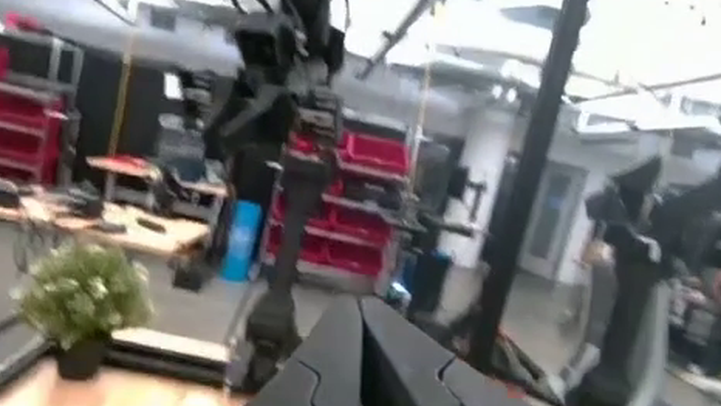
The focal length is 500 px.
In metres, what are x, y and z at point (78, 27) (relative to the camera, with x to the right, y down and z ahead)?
(-2.869, -1.788, 4.928)

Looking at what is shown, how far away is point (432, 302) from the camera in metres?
4.601

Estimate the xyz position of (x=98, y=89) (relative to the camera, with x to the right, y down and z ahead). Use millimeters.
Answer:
(-2650, -1152, 4892)

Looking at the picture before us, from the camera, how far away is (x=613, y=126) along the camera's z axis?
5.412m

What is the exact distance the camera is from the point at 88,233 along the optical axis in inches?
75.82

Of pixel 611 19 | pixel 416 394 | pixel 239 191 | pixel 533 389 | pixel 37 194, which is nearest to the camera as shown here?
pixel 416 394

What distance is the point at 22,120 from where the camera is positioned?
448.8cm

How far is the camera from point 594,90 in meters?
5.422

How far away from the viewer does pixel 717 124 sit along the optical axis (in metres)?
5.176

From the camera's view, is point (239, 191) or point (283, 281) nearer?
point (283, 281)

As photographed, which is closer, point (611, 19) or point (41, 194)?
point (41, 194)

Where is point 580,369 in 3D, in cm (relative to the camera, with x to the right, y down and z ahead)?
(93.8, 71.4, 218.7)

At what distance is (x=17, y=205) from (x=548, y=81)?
2.089m

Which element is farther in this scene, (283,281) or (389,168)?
(389,168)

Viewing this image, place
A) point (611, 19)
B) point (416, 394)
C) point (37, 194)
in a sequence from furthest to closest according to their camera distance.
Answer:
point (611, 19) > point (37, 194) > point (416, 394)

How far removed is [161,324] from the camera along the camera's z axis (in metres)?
3.129

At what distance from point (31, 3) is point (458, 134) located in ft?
14.654

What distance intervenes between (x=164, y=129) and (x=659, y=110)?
4983mm

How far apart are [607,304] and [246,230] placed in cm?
329.5

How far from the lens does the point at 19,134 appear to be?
4518 mm

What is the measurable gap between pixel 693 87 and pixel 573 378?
13.370 feet

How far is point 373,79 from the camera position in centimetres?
504.6

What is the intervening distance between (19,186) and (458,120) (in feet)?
12.984
